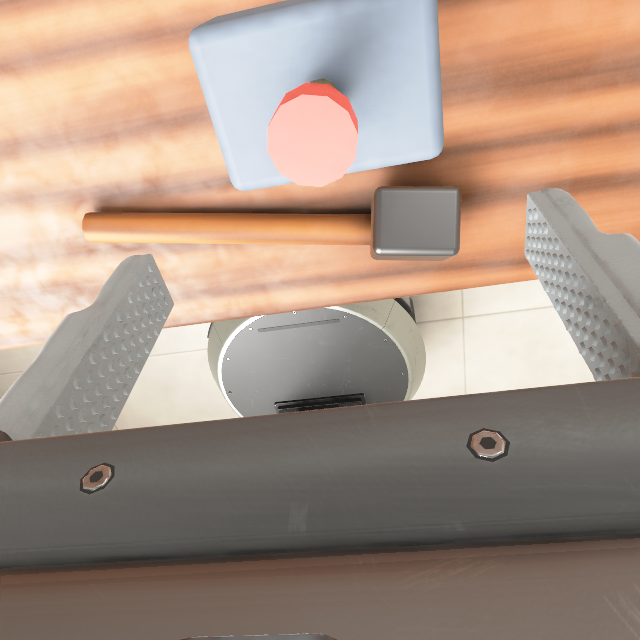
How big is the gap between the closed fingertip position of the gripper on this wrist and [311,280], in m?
0.32

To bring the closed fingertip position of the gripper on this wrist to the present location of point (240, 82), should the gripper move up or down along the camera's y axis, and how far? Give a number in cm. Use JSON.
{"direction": "up", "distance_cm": 9.7}

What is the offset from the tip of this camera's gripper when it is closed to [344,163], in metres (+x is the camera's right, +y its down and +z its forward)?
(0.005, -0.042, 0.046)

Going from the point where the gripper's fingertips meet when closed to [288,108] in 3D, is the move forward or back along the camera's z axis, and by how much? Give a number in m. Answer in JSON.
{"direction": "forward", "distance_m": 0.035}

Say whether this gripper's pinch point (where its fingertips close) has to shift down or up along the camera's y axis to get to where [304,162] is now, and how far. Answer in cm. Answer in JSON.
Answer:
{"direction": "up", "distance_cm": 4.3}

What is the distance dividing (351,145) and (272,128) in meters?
0.03

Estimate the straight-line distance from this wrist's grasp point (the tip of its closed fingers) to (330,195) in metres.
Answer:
0.28

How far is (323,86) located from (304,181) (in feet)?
0.12

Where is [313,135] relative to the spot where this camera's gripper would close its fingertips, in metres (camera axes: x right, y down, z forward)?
(-0.007, -0.051, 0.040)

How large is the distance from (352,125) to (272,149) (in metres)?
0.03

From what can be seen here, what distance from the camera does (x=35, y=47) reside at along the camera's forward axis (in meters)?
0.36

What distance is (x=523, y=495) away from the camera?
0.172 ft

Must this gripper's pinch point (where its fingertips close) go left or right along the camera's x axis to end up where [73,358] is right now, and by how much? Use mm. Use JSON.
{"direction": "left", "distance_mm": 61}

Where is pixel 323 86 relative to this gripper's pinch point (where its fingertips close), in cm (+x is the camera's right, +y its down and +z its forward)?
(-0.3, -7.2, 4.4)

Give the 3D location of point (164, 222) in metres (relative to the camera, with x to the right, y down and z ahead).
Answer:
(-0.131, -0.082, 0.417)

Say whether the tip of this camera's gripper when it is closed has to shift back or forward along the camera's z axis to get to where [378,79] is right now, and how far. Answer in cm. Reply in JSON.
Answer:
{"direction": "forward", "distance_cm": 9.0}

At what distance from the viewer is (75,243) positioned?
458mm

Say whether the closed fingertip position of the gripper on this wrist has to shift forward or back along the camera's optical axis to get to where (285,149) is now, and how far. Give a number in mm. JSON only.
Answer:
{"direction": "forward", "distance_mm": 44}

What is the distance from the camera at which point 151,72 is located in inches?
14.46

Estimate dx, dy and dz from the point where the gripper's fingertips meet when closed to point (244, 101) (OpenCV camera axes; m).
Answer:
(-0.042, -0.090, 0.100)
